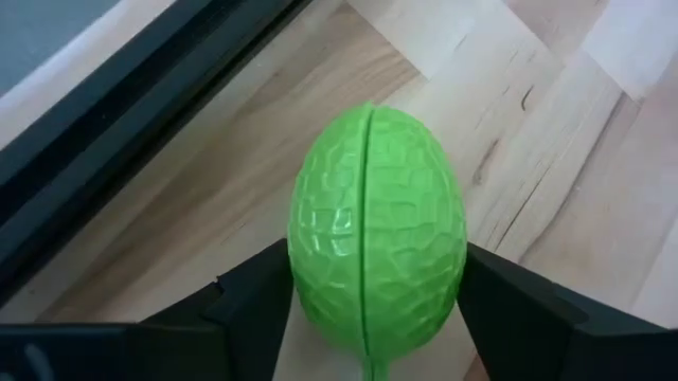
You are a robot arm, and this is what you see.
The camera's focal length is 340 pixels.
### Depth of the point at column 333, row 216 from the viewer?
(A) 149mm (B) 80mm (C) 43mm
B

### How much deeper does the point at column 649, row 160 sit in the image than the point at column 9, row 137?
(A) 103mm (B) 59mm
B

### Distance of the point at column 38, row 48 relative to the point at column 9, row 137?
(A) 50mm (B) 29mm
B

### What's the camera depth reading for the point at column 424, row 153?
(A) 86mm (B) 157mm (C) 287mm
A

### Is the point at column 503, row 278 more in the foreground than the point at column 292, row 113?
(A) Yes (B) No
A

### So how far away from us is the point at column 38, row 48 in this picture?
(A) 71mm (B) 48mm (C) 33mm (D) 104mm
D

